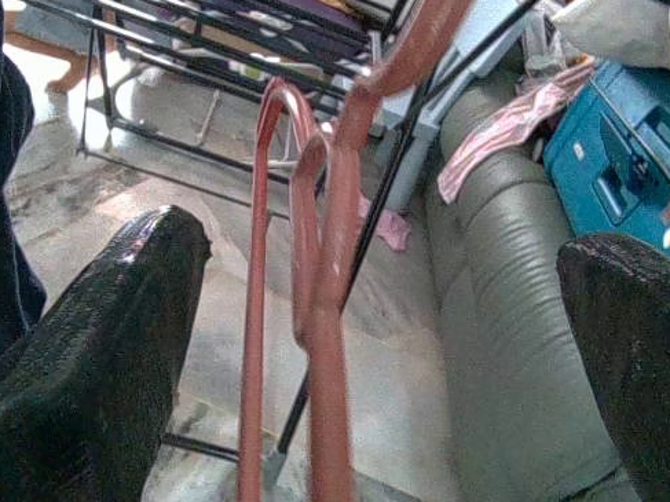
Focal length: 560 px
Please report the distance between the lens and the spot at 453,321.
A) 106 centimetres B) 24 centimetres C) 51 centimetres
A
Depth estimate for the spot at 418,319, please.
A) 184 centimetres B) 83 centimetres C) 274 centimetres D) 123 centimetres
D
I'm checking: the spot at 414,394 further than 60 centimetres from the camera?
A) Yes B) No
A
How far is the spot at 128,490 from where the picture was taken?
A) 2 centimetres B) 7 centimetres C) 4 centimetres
B
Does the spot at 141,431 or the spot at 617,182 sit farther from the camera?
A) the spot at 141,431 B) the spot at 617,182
B
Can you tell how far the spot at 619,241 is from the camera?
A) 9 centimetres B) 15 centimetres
A
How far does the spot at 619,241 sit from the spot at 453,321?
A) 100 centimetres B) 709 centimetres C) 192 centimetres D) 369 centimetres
A
